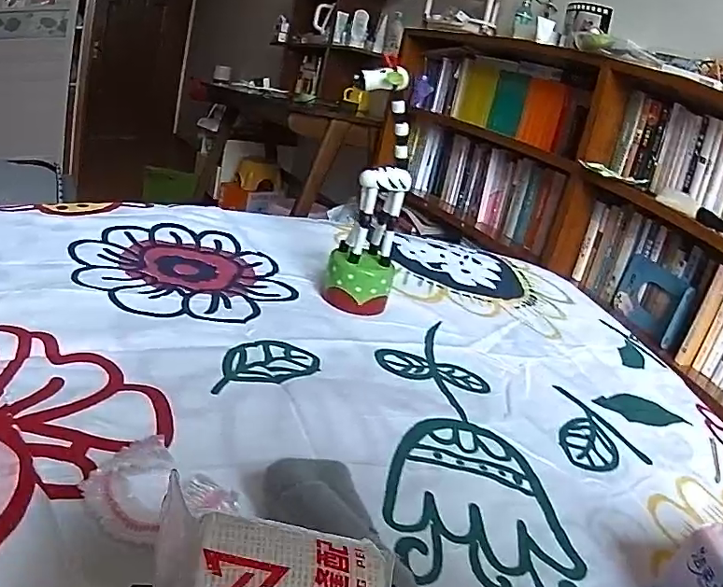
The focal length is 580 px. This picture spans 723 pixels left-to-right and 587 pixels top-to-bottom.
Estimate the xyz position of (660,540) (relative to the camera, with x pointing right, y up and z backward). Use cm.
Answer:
(16.4, -11.6, -25.6)

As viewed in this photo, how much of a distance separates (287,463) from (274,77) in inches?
109.56

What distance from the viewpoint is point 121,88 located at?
4.612 m

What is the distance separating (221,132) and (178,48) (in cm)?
268.8

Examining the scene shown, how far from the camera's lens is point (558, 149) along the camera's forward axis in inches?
52.36

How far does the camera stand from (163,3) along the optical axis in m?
4.635

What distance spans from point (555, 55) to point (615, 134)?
0.231m

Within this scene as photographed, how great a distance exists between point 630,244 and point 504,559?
1083mm

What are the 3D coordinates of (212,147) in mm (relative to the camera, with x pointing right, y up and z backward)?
(-748, 800, -2933)

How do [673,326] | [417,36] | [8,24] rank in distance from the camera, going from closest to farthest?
[673,326], [417,36], [8,24]

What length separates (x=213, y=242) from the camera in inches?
17.01

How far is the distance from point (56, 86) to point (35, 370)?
11.197 ft

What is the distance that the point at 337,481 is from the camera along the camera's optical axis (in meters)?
0.202

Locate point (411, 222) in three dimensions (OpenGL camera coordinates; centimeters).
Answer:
(14.7, 21.0, -167.5)

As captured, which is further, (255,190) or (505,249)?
(255,190)

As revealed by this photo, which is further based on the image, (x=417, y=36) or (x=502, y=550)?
(x=417, y=36)

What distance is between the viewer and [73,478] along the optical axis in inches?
7.32

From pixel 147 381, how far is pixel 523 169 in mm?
1325

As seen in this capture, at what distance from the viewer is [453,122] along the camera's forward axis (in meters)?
1.536

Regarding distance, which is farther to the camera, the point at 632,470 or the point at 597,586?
the point at 632,470

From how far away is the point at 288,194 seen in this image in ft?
8.385

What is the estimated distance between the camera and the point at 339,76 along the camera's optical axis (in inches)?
89.37

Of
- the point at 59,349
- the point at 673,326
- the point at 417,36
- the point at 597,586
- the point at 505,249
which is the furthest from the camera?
the point at 417,36
